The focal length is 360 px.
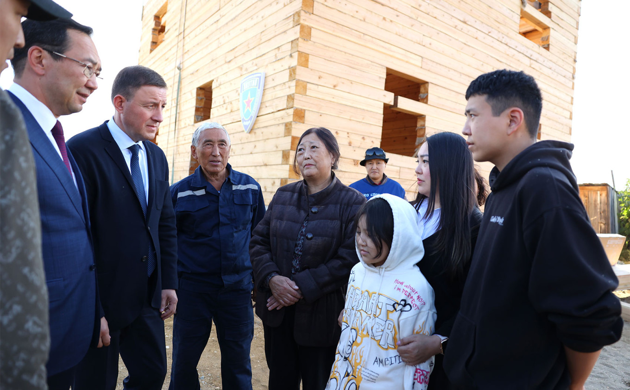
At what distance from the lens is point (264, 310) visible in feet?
8.39

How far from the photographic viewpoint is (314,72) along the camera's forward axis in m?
5.65

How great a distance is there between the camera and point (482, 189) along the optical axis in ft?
8.16

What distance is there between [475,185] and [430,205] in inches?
11.1

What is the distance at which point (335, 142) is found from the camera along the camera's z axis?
273cm

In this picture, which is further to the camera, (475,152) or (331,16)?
(331,16)

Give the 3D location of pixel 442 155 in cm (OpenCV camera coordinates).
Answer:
(72, -22, 207)

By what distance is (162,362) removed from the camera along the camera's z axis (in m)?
2.40

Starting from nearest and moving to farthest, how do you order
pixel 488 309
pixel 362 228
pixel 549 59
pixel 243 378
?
pixel 488 309, pixel 362 228, pixel 243 378, pixel 549 59

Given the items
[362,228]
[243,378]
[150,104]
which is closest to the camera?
[362,228]

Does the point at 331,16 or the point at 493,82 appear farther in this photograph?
the point at 331,16

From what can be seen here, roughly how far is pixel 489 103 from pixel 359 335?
1275 mm

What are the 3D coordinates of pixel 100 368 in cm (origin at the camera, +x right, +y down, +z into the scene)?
(-125, 101, 213)

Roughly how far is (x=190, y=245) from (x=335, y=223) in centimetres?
128

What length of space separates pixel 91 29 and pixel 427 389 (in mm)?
2579

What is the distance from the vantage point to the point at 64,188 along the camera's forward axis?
1.57 meters

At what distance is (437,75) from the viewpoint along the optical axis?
24.0ft

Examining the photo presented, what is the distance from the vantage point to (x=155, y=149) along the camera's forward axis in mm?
2654

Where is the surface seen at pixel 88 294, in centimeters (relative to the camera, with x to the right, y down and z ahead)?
(-105, 46, 169)

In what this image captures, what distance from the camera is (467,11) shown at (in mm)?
7715

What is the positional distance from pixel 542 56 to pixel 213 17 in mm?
8145

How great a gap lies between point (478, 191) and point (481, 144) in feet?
3.46

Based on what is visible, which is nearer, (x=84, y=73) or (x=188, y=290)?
(x=84, y=73)
